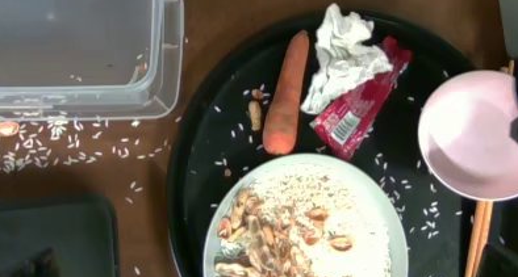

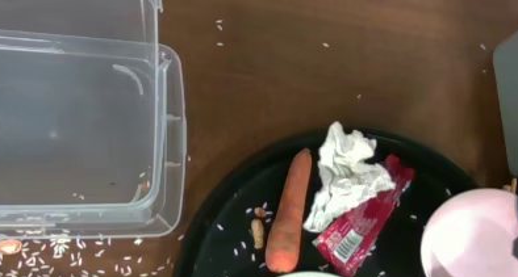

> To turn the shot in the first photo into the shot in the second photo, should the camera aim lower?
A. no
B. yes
A
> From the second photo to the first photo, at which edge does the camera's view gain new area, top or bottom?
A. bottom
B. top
A
